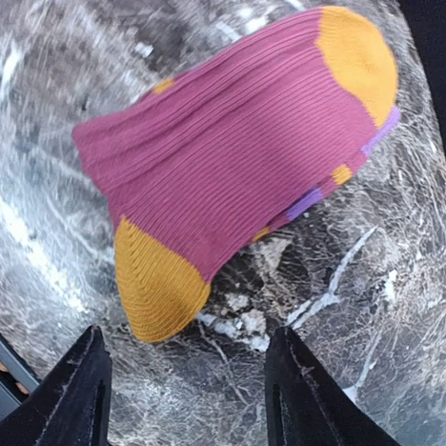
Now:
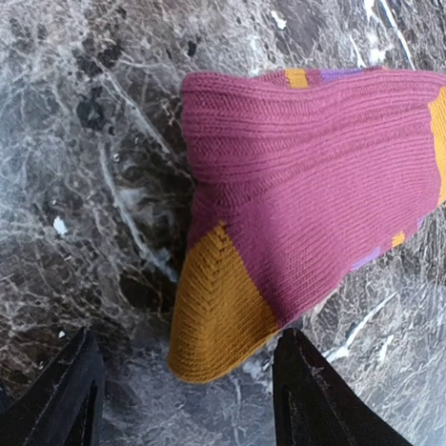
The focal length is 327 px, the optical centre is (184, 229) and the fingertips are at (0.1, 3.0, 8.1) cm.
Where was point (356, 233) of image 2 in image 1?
[272, 186]
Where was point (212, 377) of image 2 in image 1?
[167, 335]
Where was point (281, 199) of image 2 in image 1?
[168, 183]
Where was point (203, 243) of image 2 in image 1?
[117, 235]
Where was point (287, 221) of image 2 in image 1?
[183, 198]
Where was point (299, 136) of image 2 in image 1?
[159, 133]
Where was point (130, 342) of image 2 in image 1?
[108, 321]
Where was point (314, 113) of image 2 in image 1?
[164, 112]
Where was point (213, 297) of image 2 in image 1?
[139, 271]
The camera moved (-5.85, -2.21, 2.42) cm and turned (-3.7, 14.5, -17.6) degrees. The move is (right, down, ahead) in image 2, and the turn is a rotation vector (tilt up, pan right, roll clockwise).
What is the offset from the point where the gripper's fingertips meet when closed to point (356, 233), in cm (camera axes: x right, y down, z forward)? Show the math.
Match in image 1: (272, 186)
Lens distortion: too large to triangulate
Depth by eye ≈ 11.4 cm
Right of the camera ≈ 6.6 cm
Down from the camera ≈ 0.2 cm
From the fingertips = (right, down, depth) - fingertips = (6.6, 0.2, 11.4) - (0.1, 3.0, 8.1) = (6.5, -2.8, 3.3) cm
Would the fingertips close on that exact spot? no
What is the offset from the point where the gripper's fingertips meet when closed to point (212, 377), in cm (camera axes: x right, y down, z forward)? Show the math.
Match in image 1: (167, 335)
Lens distortion: large, but it mostly cancels out here
Corrected for the turn = (167, 335) rotated by (3.7, -14.5, 17.6) degrees = (53, 294)
Disparity in x = 53 - 212 = -159 px
Pixels from centre = 53 - 184 = -131 px
Depth = (focal length × move right - pixels from centre × move ahead) / disparity = (327 × (-5.85) - (-131) × 2.42) / (-159) = (-1912.95 - (-317.02)) / (-159) = -1595.93 / (-159) = 10.0 cm
Right of the camera ≈ 0.9 cm
Down from the camera ≈ 4.9 cm
From the fingertips = (right, down, depth) - fingertips = (0.9, 4.9, 10.0) - (0.1, 3.0, 8.1) = (0.8, 1.9, 1.9) cm
Would the fingertips close on that exact spot? no
